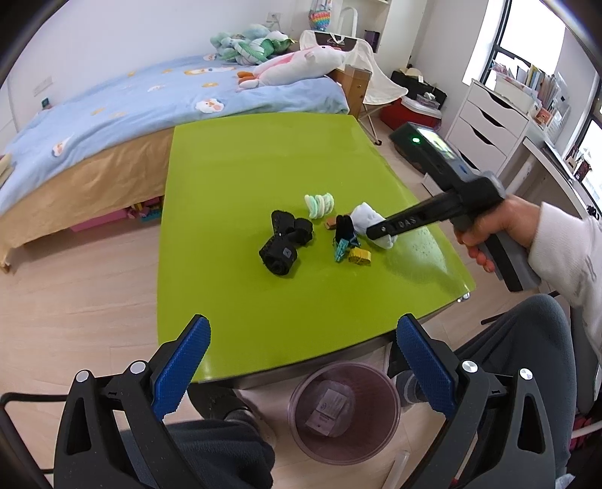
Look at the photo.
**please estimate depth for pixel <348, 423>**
Approx. 18.1 in.

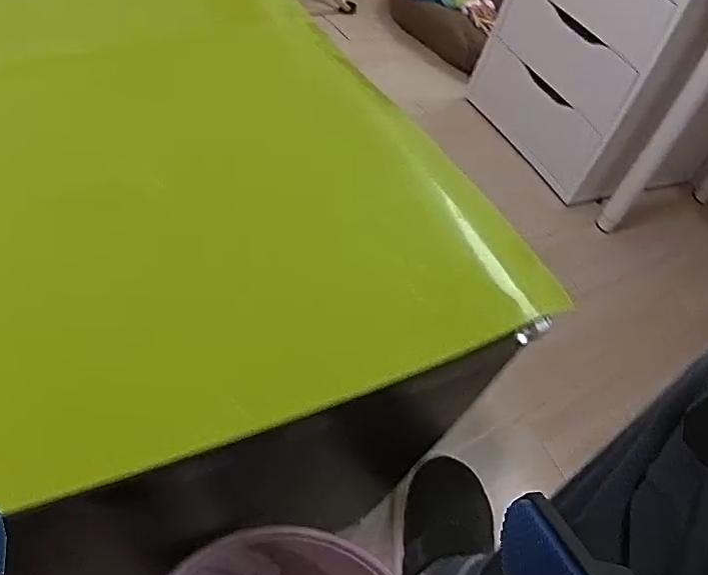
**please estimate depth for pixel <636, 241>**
Approx. 46.9 in.

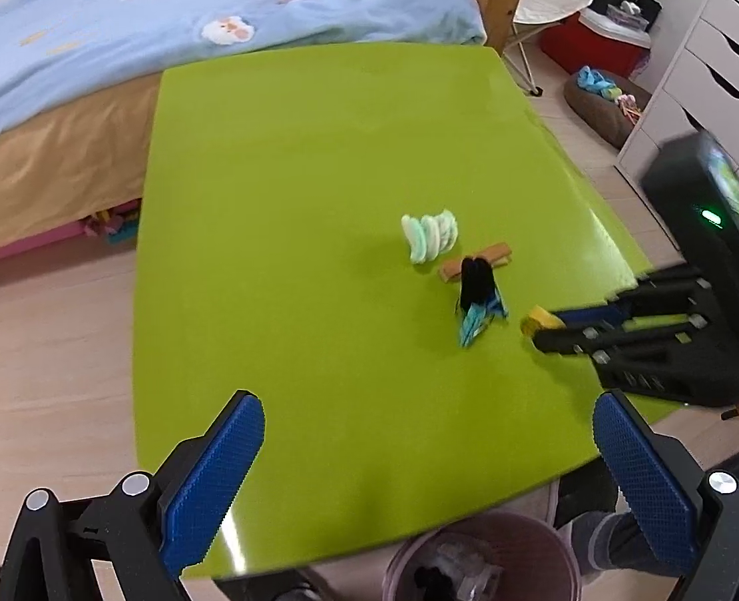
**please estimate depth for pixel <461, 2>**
Approx. 20.4 in.

